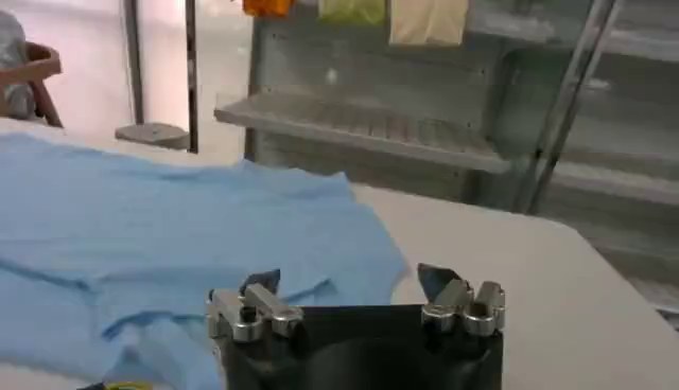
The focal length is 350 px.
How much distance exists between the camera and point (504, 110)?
1.258 metres

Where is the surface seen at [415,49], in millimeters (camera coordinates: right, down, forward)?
(259, -551, 1266)

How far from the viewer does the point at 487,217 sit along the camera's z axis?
1.664 ft

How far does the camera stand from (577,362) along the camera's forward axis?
284 millimetres

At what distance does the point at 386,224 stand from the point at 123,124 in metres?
1.900

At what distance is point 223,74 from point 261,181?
1311 millimetres

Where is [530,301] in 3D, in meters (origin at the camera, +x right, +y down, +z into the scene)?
(0.187, 0.099, 0.347)

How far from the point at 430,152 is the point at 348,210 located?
0.640 m

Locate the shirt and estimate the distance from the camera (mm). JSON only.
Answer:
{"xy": [159, 233], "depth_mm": 355}

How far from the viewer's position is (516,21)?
0.908 meters

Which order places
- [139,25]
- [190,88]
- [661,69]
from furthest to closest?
[139,25] → [661,69] → [190,88]

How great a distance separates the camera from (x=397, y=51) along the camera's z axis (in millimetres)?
1278

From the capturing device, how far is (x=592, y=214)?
135.6cm

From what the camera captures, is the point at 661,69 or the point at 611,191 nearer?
the point at 611,191

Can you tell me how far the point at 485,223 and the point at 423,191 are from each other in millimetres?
967

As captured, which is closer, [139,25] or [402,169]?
[402,169]

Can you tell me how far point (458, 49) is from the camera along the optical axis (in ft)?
4.083

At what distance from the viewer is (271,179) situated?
0.513 metres
